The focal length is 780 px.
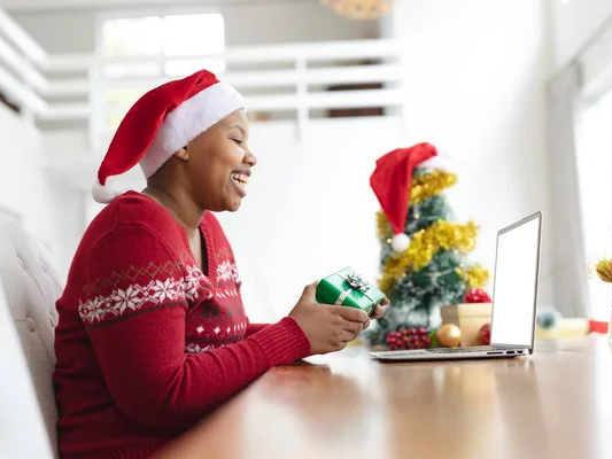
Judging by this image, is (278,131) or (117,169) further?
(278,131)

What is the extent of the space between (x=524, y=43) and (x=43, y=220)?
3.62m

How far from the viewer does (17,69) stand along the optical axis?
210 inches

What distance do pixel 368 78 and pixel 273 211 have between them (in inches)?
47.6

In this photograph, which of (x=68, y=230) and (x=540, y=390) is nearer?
(x=540, y=390)

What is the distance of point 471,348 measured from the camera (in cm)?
132

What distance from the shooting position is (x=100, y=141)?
5494mm

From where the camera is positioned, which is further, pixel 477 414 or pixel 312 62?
pixel 312 62

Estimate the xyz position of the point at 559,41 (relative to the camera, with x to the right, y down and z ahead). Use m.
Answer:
(1.77, -1.31, 5.47)

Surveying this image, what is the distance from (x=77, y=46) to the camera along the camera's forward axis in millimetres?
7448

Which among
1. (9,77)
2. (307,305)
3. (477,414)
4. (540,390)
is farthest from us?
(9,77)

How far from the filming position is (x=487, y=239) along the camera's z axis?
5.39m

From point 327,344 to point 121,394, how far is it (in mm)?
328

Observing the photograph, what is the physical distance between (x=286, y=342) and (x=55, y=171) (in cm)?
469

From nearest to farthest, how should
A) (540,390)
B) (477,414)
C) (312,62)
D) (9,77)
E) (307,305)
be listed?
1. (477,414)
2. (540,390)
3. (307,305)
4. (9,77)
5. (312,62)

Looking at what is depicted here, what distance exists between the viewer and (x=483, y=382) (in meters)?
0.81

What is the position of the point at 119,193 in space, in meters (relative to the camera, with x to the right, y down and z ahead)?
(-0.32, -0.06, 1.36)

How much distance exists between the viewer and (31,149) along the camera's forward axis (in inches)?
207

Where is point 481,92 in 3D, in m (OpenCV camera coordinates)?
(1.26, -0.98, 5.59)

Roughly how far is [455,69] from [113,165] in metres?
4.75

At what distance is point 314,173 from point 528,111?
5.19 ft

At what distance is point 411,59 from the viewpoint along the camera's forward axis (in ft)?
18.7

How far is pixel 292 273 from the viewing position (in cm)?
543
